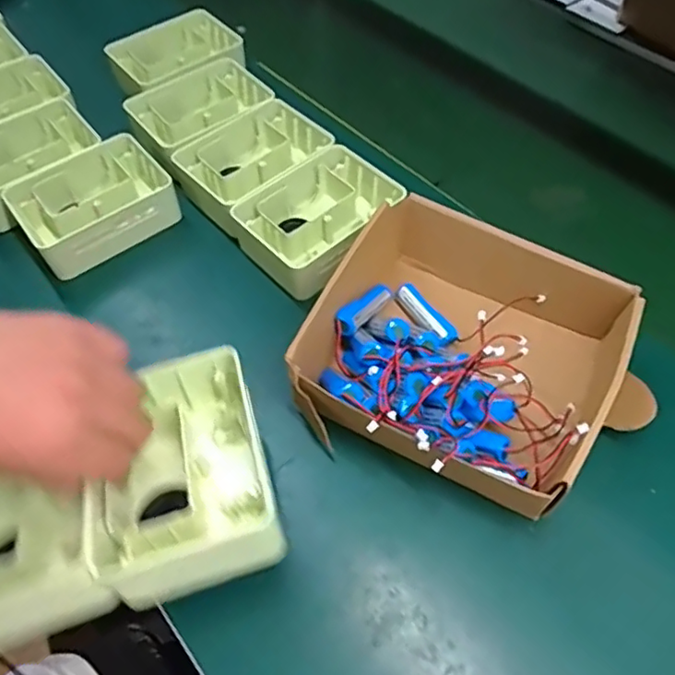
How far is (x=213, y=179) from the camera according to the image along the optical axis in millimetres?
626

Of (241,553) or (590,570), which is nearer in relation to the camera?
(241,553)

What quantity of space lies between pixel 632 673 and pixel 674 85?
0.751m

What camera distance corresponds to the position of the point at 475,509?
43.5cm

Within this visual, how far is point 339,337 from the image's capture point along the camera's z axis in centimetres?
48.7

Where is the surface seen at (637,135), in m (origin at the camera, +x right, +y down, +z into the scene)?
(0.429, -0.290, 0.861)

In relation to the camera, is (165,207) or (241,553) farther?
(165,207)

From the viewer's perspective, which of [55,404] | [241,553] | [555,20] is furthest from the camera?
[555,20]

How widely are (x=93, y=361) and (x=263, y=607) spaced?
21.3 centimetres

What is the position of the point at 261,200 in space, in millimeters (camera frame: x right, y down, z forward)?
(-73, -131, 578)

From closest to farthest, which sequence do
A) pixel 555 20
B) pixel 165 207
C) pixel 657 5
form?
pixel 165 207 < pixel 657 5 < pixel 555 20

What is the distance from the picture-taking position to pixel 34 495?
0.391 meters

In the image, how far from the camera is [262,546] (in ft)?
1.188

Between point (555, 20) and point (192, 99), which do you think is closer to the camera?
point (192, 99)

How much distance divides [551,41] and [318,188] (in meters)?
0.507

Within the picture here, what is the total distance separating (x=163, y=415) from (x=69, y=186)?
1.105 feet

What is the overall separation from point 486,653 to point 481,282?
280 mm

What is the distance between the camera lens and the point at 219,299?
56.2cm

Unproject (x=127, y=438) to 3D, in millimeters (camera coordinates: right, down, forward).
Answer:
(-123, 59, 353)

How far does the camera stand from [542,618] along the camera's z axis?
399 mm

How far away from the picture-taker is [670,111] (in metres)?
0.827

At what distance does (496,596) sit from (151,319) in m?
0.364

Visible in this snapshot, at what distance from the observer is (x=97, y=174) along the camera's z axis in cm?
63.8
